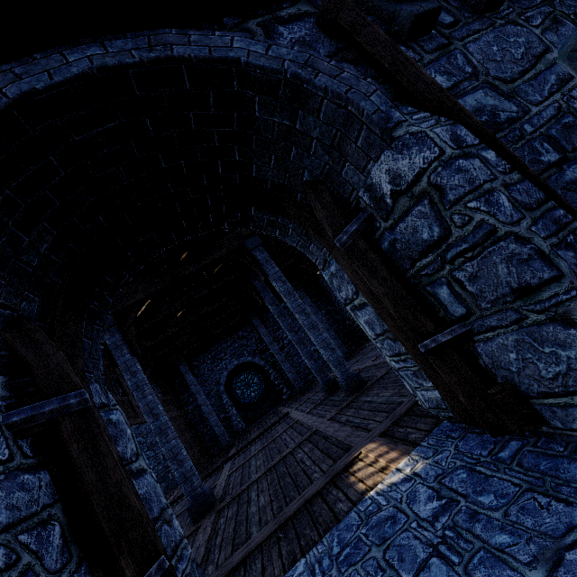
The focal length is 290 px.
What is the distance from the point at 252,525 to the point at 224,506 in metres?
2.27

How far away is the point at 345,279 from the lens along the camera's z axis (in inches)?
133

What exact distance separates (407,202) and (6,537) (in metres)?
2.80

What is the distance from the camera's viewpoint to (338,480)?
377cm

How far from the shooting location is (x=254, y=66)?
1.98 meters

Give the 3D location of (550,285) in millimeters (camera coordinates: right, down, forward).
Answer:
(1419, -17, 1563)

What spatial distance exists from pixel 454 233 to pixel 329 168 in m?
1.19

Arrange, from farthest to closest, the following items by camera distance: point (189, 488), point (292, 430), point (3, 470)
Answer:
point (292, 430) → point (189, 488) → point (3, 470)

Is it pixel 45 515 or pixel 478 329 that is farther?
pixel 478 329

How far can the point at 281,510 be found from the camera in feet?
13.4

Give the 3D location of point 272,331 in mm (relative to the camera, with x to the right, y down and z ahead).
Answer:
(-1073, 2913, 19625)

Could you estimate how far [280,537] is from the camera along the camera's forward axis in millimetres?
3420

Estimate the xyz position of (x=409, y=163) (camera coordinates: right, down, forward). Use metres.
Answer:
(0.79, -0.81, 1.88)

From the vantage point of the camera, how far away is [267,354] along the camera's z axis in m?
19.0

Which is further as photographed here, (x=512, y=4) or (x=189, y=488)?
(x=189, y=488)

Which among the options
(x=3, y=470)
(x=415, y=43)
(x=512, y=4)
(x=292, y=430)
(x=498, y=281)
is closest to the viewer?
(x=3, y=470)

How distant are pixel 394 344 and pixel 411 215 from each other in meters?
1.67

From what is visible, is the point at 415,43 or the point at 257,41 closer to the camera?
the point at 257,41

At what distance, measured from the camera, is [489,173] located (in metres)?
1.69

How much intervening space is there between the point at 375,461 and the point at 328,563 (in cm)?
141

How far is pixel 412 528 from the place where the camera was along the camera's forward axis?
2176mm

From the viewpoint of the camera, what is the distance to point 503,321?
1897mm

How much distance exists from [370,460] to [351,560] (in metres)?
1.52
